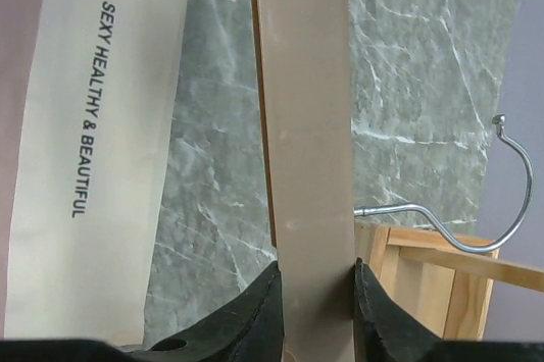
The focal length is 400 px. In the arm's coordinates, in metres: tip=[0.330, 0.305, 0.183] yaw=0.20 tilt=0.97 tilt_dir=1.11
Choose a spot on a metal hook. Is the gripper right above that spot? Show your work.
Metal hook: at (446, 234)
Spot straight below the gripper: (160, 217)
Error right in the picture ~ 0.271 m
Error up in the picture ~ -0.039 m
Picture right, in the arm's axes = (cos(yaw), sin(yaw)) = (cos(0.20), sin(0.20)) = (0.980, 0.199)
Picture up, in the arm's axes = (-sin(yaw), cos(yaw)) = (-0.199, 0.980)
Move = error right * picture right + error up * picture up = 0.271 * (0.980, 0.199) + (-0.039) * (-0.199, 0.980) = (0.273, 0.016) m
New position = tip + move = (0.330, 0.305) + (0.273, 0.016) = (0.603, 0.321) m
Length of the move = sqrt(0.273**2 + 0.016**2) = 0.273 m
Lined up (within 0.02 m)? 0.273 >= 0.02, so no
